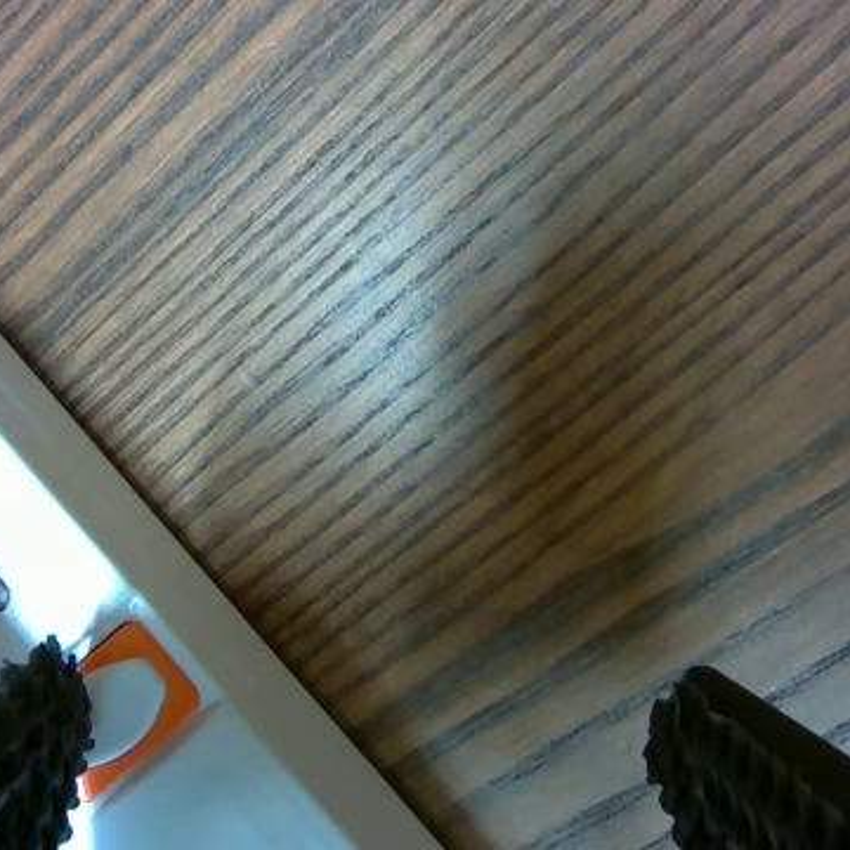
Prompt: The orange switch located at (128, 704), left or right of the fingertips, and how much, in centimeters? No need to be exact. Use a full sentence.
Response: The arm's lateral step to align the jaws with the orange switch located at (128, 704) is 4 centimeters to the left.

